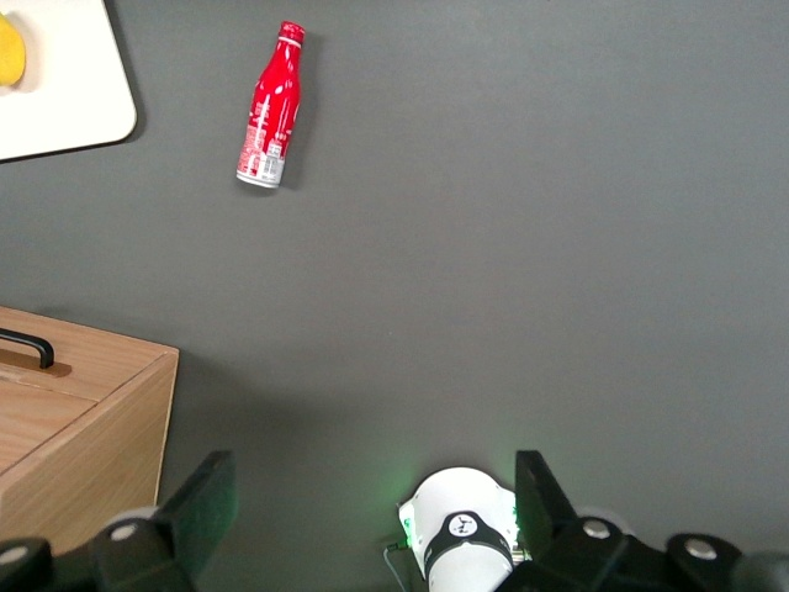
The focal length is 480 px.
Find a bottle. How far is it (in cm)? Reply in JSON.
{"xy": [277, 91], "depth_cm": 54.3}
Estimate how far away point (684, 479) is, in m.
0.756
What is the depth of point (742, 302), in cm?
67.9
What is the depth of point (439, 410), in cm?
70.6
